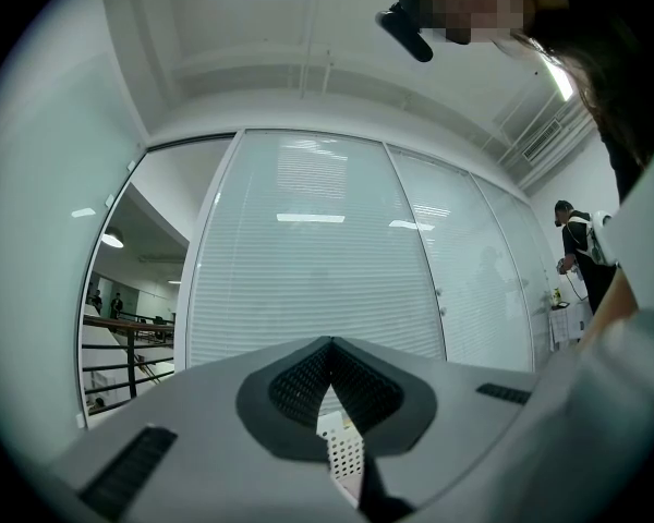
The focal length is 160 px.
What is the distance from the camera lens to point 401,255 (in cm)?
76.9

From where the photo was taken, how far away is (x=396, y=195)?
923mm

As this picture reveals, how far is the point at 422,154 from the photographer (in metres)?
1.21

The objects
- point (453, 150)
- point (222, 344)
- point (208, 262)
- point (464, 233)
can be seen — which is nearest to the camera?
point (222, 344)

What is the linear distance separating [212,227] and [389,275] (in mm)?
848

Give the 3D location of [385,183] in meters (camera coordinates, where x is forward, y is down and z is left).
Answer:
(0.947, -0.494, -0.367)

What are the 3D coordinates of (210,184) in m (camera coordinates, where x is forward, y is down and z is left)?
(0.729, -0.410, 0.622)

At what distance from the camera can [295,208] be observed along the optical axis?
0.77 m

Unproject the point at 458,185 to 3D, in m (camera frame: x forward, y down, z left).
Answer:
(1.186, -0.699, -1.204)

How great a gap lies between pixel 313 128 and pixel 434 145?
135.6 cm

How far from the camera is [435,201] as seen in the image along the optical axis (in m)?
1.00

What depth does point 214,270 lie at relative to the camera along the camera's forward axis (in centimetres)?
60.2

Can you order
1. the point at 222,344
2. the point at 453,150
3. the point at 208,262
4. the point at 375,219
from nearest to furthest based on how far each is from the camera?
the point at 222,344 → the point at 208,262 → the point at 375,219 → the point at 453,150

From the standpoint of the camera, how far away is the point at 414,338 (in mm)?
629

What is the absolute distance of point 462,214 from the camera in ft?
3.36

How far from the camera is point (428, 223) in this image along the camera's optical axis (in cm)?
89.3

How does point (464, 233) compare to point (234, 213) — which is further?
point (464, 233)

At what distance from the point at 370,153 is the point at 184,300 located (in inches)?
54.85

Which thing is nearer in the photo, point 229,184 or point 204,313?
point 204,313

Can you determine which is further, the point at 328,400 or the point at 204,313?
the point at 204,313

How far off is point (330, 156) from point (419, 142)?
111.9cm

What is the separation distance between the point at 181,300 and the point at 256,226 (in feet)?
1.46

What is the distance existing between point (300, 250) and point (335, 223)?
0.707ft
